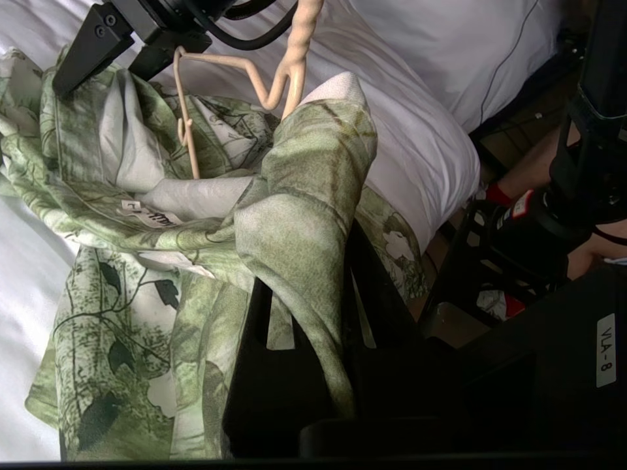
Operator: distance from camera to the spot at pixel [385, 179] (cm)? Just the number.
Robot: 52.9
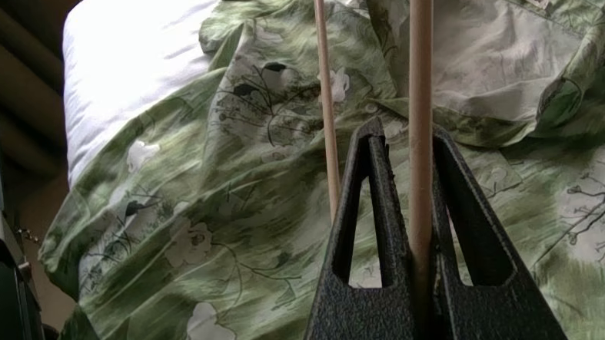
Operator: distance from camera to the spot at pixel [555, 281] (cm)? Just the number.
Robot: 33.0
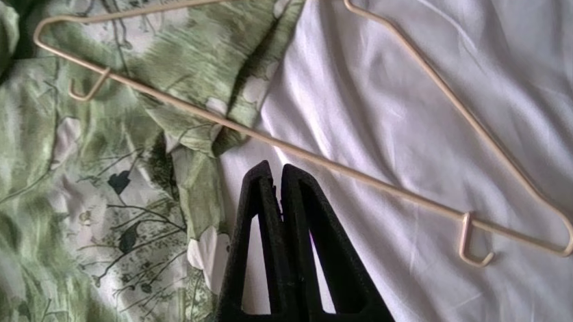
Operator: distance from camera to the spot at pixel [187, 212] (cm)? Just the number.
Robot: 32.1
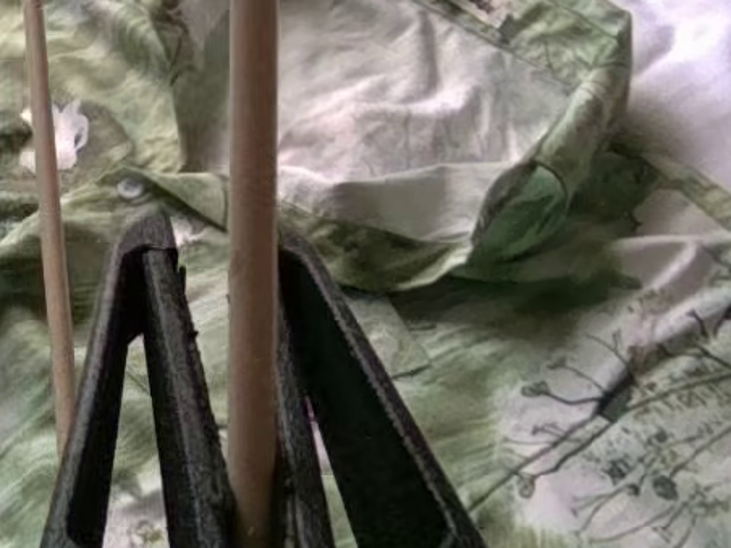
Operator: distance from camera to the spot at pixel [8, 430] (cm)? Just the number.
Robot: 40.0
